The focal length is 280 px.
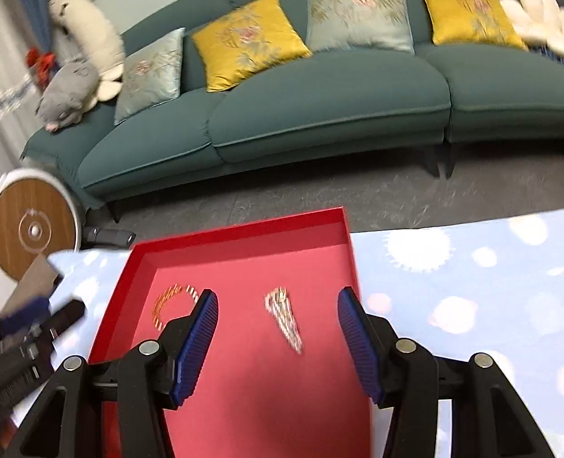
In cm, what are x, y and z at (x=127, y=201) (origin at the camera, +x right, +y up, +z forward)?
(-85.6, 14.7, 135.7)

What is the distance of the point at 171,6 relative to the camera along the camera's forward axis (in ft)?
3.325

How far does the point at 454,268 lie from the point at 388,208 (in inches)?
24.87

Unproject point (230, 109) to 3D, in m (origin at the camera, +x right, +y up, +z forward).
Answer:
(-0.150, 0.352, 0.757)

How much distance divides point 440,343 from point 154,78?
4.224 feet

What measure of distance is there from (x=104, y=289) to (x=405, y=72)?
33.11 inches

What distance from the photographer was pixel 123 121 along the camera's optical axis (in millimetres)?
1075

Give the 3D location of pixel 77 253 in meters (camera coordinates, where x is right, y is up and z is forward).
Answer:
(-0.387, -0.050, 0.418)

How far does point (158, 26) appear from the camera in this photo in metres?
1.076

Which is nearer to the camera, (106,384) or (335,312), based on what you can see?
(106,384)

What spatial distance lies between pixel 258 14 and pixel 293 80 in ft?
1.515

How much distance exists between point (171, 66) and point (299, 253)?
1.127m

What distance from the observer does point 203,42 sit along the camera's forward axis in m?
0.949

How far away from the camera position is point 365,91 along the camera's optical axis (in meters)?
0.630

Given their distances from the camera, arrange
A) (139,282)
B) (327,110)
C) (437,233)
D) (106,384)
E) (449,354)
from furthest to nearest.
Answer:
(327,110) → (139,282) → (437,233) → (449,354) → (106,384)

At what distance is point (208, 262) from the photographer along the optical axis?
0.994 feet

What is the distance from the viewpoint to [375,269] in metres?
0.243

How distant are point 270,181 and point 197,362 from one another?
102.7cm

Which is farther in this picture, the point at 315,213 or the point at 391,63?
the point at 391,63

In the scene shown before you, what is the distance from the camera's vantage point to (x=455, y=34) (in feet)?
2.220

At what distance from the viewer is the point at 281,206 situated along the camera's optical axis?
959 mm

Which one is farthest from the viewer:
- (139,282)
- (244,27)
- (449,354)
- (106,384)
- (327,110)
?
(244,27)

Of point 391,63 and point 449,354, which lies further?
point 391,63
